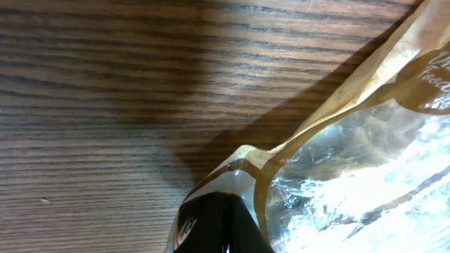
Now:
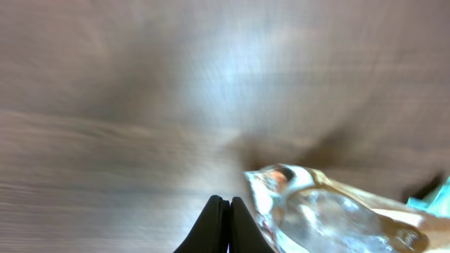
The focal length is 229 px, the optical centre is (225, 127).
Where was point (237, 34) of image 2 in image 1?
out of view
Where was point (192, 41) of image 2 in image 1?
out of view
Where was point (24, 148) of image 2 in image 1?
out of view
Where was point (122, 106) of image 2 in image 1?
out of view
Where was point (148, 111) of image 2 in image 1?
out of view
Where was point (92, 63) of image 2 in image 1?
out of view
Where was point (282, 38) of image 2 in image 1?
out of view
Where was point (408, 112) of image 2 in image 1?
out of view
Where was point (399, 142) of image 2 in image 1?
out of view
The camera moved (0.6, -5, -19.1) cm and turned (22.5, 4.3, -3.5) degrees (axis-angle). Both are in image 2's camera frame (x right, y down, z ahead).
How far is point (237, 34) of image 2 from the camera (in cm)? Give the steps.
In image 1: out of view, so can't triangulate
Estimated depth: about 25.1 cm
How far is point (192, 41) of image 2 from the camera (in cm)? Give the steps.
In image 1: out of view, so can't triangulate
Estimated depth: about 24.4 cm
